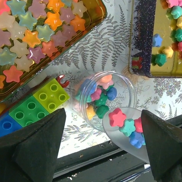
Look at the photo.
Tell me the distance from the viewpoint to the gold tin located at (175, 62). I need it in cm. 34.2 cm
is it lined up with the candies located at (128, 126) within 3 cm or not No
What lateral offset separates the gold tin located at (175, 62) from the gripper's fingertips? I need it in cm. 15.1 cm right
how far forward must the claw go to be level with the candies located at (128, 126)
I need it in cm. 1.4 cm
